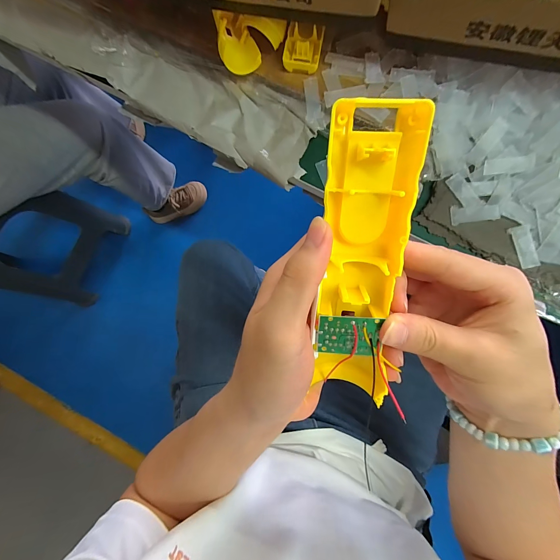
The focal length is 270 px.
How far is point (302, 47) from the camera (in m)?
0.311
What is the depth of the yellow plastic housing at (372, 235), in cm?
14.6
